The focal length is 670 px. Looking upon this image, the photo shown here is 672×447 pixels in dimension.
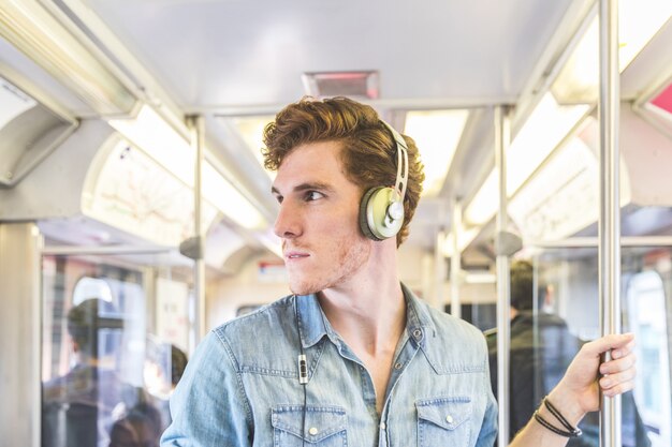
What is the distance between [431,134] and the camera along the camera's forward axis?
13.3 ft

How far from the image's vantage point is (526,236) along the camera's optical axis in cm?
571

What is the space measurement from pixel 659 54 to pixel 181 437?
2.21 metres

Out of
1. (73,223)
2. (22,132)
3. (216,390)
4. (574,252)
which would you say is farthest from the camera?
(574,252)

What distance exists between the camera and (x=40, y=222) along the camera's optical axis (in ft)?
11.2

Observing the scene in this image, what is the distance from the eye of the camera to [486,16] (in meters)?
2.25

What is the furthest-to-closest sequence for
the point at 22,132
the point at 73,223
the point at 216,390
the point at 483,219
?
the point at 483,219, the point at 73,223, the point at 22,132, the point at 216,390

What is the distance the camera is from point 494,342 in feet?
12.7

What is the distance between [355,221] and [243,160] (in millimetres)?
2772

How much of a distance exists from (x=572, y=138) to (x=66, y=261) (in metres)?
2.91

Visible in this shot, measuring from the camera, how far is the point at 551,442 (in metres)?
1.87

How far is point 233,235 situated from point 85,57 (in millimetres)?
6127

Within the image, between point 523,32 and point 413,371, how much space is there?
4.23ft

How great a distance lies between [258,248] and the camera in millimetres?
9625

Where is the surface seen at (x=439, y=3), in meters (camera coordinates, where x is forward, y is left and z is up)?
(2.15, -0.33, 0.70)

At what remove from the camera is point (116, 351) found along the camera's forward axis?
409 cm

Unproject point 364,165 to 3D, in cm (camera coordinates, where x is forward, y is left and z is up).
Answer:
(178, -8, 15)

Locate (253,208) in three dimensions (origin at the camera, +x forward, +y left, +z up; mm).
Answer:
(5996, 731, 134)

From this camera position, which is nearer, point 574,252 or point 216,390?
point 216,390

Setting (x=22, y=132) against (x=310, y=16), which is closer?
(x=310, y=16)

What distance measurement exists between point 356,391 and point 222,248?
7221mm

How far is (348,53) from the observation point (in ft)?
8.34
